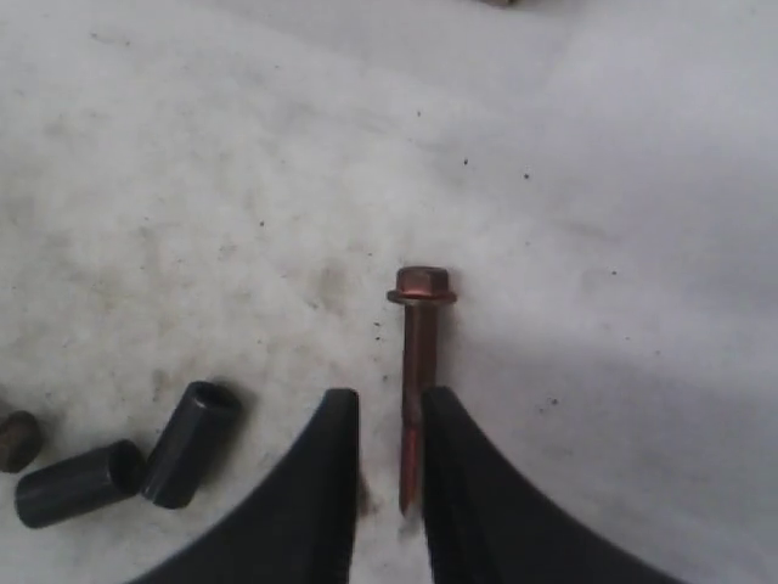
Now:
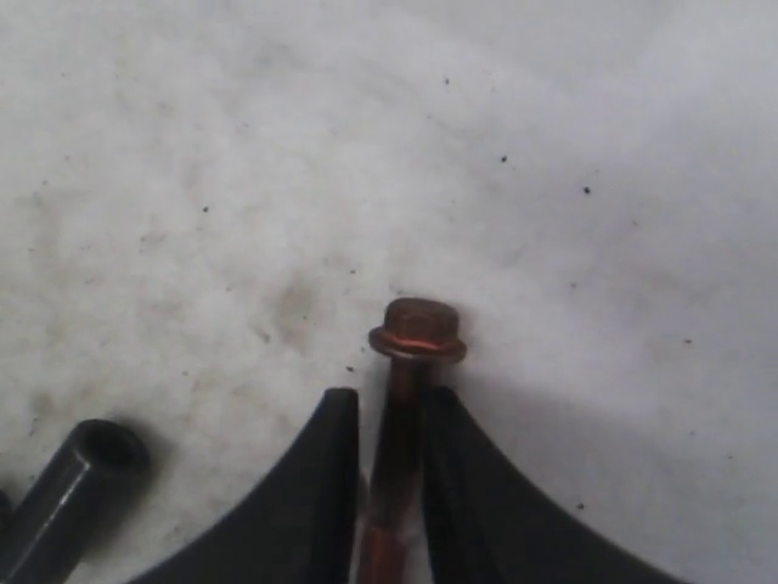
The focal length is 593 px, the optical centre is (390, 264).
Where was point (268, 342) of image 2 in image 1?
[316, 310]
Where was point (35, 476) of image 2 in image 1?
[160, 429]
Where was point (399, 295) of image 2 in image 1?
[405, 265]
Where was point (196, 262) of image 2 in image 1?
[259, 261]
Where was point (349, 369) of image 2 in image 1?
[376, 324]
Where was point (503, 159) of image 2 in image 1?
[465, 162]
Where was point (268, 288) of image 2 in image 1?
[311, 274]
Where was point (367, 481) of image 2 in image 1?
[398, 403]
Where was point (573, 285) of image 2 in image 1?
[525, 243]
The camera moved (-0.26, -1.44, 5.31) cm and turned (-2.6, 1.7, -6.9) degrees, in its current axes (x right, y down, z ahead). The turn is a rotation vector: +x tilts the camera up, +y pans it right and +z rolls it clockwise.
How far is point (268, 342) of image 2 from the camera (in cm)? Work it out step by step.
Match in image 1: (316, 310)
Lens distortion: small
Corrected for the turn = (316, 310) rotated by (2.6, -1.7, 6.9) degrees = (295, 273)
Disparity in y = 273 - 342 = -69 px
Pixels from centre = 273 - 264 = 9 px
Depth = (focal length × move down - pixels from centre × move ahead) / disparity = (593 × (-1.44) - 9 × 5.31) / (-69) = (-853.92 - 47.79) / (-69) = -901.71 / (-69) = 13.1 cm
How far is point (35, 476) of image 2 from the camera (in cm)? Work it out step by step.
Match in image 1: (160, 429)
Lens distortion: small
Corrected for the turn = (160, 429) rotated by (2.6, -1.7, 6.9) degrees = (125, 372)
Disparity in y = 372 - 476 = -104 px
Pixels from centre = 372 - 264 = 108 px
Depth = (focal length × move down - pixels from centre × move ahead) / disparity = (593 × (-1.44) - 108 × 5.31) / (-104) = (-853.92 - 573.48) / (-104) = -1427.4 / (-104) = 13.7 cm
